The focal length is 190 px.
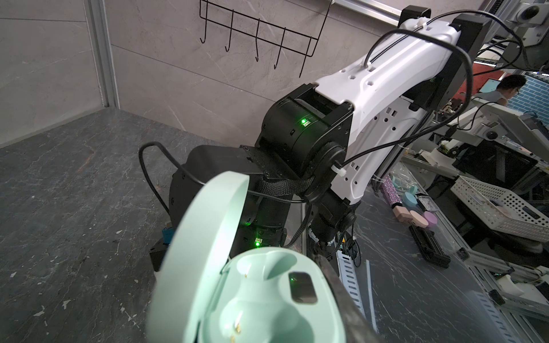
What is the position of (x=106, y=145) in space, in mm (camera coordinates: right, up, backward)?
(-458, 42, -523)

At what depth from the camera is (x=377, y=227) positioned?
1.894 feet

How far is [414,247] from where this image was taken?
0.560 m

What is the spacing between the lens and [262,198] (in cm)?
17.5

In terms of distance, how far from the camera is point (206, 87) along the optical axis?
25.95 inches

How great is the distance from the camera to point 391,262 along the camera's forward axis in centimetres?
49.1

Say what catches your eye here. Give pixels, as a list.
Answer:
- mint green charging case (267, 297)

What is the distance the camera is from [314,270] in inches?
2.88

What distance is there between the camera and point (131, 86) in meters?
0.687

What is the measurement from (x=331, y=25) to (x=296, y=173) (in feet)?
1.700

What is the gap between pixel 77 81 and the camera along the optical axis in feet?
1.895

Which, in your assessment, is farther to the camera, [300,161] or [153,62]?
[153,62]

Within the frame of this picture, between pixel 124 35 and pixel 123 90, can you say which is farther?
pixel 123 90

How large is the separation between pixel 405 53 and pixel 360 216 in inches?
19.14

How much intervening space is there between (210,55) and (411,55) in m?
0.569

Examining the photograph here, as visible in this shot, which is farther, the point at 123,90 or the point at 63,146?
the point at 123,90

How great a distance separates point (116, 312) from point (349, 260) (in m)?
0.444

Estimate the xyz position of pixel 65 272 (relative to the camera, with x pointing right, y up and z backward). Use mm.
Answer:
(-321, -159, -295)
